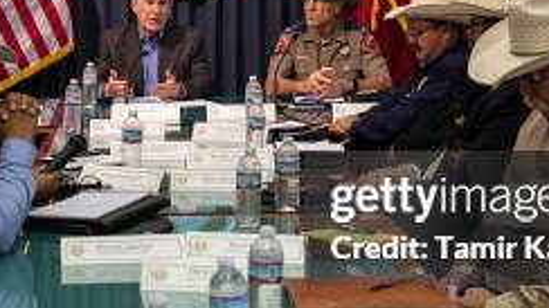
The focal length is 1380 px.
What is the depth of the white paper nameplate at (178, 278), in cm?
259.4
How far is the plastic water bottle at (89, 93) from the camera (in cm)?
513.3
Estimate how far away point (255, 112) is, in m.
4.45
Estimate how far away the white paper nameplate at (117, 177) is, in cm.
374.2
